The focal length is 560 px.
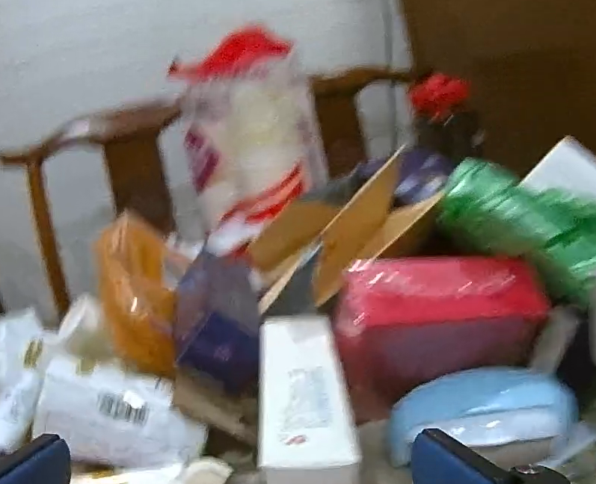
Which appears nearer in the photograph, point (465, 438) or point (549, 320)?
point (465, 438)

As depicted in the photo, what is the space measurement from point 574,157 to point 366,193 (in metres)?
0.183

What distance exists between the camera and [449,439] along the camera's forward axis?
0.124 m

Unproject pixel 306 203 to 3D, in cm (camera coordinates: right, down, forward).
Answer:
(0.6, -2.6, 38.0)

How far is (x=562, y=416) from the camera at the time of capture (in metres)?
0.214

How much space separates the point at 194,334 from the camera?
265 millimetres

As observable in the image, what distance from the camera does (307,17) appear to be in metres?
1.399

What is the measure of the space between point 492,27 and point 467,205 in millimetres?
1031

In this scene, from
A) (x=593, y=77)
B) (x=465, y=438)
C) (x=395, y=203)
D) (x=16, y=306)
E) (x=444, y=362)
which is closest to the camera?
(x=465, y=438)

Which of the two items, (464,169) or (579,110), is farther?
(579,110)

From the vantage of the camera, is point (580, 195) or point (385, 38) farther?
point (385, 38)

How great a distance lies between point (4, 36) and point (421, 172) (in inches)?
50.70

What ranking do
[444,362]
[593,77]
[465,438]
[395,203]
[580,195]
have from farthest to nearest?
[593,77], [580,195], [395,203], [444,362], [465,438]

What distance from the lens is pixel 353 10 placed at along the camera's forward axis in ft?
4.694

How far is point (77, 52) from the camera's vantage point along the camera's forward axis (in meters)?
1.256

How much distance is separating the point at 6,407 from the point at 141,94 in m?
1.172

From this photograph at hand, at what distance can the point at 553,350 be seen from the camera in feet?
0.836

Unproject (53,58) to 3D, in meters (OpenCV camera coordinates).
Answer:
(-0.598, -0.474, 1.247)

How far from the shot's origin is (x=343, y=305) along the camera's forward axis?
0.239 meters

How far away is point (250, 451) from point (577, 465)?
15.8 cm

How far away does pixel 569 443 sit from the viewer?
0.746ft

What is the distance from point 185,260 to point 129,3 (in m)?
1.117

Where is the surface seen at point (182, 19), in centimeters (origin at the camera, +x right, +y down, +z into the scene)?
(-27.7, -56.7, 130.2)
